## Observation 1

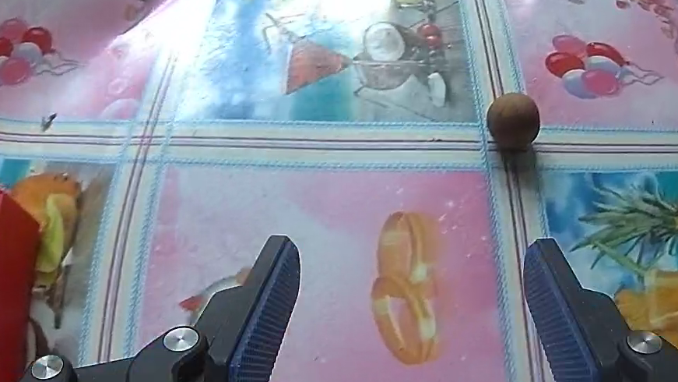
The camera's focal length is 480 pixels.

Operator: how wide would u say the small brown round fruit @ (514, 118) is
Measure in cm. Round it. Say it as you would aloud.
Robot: Two centimetres
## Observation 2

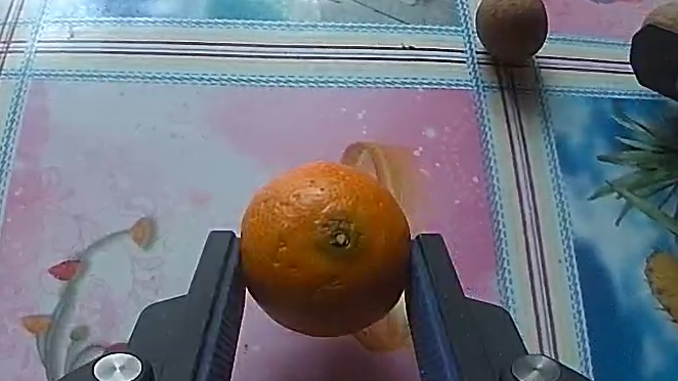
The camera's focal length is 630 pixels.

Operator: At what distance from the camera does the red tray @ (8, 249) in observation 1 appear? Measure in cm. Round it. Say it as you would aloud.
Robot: Twelve centimetres
